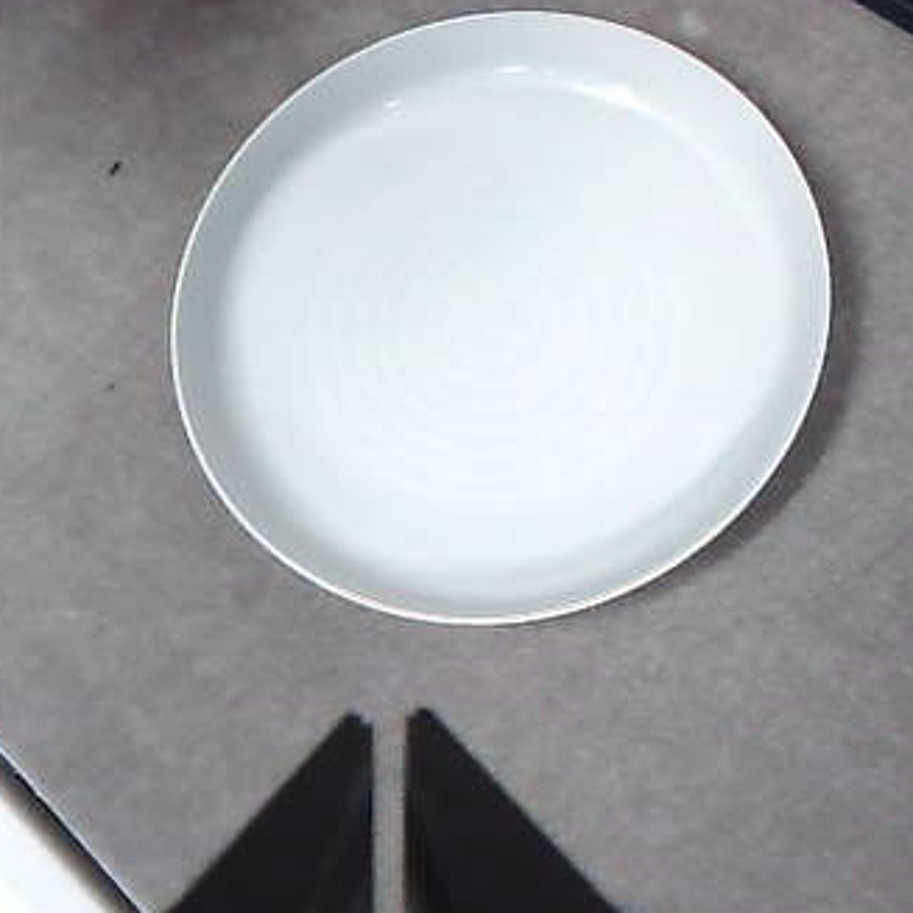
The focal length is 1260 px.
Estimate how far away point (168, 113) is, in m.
0.420
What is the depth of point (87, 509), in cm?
38.4
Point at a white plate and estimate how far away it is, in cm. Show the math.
Location: (506, 286)
Opposite edges: (174, 316), (827, 316)
Span in the image = 827 - 174 = 653 px
Actual span ~ 18.6 cm
Distance from the camera = focal length * actual span / span in the image = 1260 * 18.6 / 653 = 35.9 cm
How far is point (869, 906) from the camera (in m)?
0.306
